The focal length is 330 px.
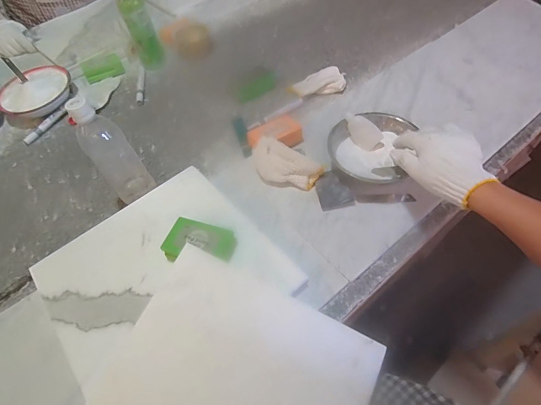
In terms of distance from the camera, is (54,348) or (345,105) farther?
(345,105)

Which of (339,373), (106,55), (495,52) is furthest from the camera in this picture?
(106,55)

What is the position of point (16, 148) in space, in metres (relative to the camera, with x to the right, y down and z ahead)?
(-0.547, -0.116, 0.725)

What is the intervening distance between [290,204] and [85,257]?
0.329 meters

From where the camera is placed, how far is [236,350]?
0.421 meters

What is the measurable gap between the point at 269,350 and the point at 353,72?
637 millimetres

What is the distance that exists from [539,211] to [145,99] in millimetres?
771

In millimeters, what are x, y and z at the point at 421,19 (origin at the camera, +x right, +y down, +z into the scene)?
(408, -495, 889)

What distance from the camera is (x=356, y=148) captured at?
61.0cm

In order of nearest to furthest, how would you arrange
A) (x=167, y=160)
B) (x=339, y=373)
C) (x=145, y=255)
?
(x=339, y=373) → (x=145, y=255) → (x=167, y=160)

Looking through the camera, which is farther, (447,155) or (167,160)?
(167,160)

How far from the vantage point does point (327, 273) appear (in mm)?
492

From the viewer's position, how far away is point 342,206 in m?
0.553

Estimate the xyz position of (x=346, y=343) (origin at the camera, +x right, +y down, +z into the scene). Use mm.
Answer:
(100, 186, 434)

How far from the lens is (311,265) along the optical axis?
49.6cm

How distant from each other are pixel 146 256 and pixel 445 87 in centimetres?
67.9

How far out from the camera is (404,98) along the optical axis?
0.700m

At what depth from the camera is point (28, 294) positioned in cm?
51.8

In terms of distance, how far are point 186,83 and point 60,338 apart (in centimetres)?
59.7

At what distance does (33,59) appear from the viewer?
94.7 centimetres

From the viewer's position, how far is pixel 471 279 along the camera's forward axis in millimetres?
1069

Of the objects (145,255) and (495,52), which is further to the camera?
(495,52)

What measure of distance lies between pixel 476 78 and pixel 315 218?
50.2cm
